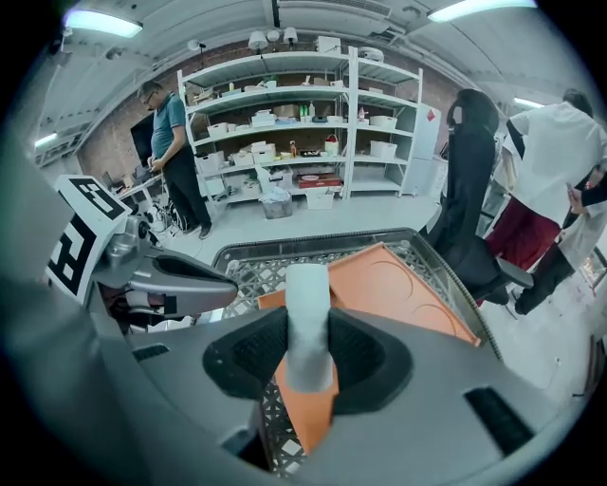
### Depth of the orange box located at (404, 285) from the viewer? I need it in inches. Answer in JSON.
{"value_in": 8.1}

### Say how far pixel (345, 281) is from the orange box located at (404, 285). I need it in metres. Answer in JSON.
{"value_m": 0.102}

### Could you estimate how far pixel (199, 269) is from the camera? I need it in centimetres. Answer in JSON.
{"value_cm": 13.4}

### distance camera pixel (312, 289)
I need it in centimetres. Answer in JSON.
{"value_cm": 9.5}

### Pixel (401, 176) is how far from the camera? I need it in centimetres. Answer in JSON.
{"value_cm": 194.7}

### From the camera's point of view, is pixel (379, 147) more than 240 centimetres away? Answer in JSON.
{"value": false}

